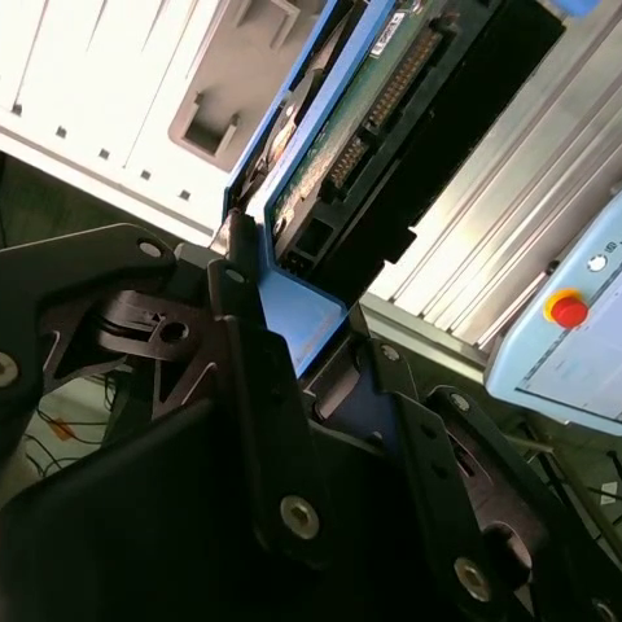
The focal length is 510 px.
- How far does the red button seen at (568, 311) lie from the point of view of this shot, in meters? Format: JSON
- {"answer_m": 0.475}
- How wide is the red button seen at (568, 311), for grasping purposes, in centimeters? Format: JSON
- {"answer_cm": 2.8}
